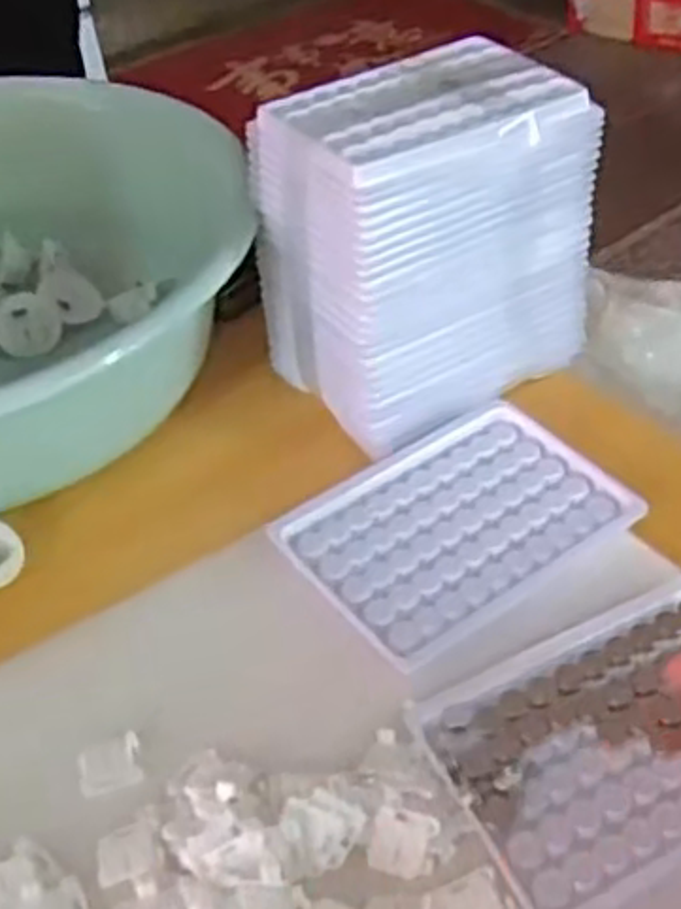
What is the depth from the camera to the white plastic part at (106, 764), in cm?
39.1
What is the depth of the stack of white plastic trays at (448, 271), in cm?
52.4
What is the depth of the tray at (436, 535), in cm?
47.2
